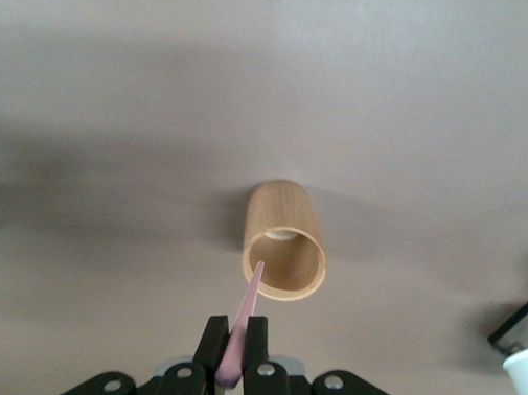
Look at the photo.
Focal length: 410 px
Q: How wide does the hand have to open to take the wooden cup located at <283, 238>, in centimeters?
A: 7.4
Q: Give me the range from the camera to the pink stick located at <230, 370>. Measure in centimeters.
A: 13.1
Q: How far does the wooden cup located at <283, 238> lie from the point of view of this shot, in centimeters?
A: 49.0
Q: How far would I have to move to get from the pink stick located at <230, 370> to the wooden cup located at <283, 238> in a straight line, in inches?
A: 14.2
